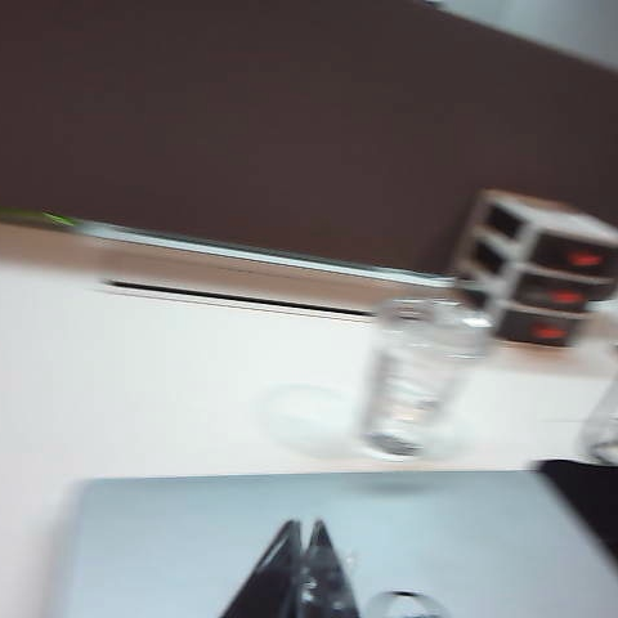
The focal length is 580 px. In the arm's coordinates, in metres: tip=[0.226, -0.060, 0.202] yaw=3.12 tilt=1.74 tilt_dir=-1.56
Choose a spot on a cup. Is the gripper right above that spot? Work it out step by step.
Cup: at (419, 376)
Where the gripper would land: below the image
Offset right in the image ~ 0.075 m
Offset up in the image ~ 0.296 m
Image right, in the arm's axes = (cos(yaw), sin(yaw)) = (cos(3.12), sin(3.12)) = (-1.000, 0.022)
Image up, in the arm's axes = (-sin(yaw), cos(yaw)) = (-0.022, -1.000)
Move = offset right * image right + offset up * image up = 0.075 * (-1.000, 0.022) + 0.296 * (-0.022, -1.000) = (-0.082, -0.294) m
Target = tip + move = (0.226, -0.060) + (-0.082, -0.294) = (0.144, -0.354) m
Length of the move = sqrt((-0.082)**2 + (-0.294)**2) = 0.305 m
Lined up (within 0.02 m)? 0.305 >= 0.02, so no
